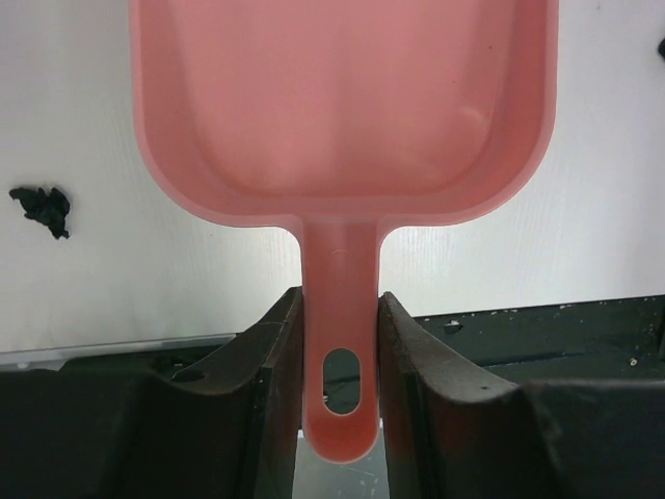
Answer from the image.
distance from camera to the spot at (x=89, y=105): 28.8 centimeters
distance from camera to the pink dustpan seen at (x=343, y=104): 14.6 centimeters
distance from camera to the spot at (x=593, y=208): 38.7 centimeters
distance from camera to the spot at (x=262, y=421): 6.6 centimeters
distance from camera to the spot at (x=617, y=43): 33.5 centimeters
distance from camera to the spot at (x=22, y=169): 29.5 centimeters
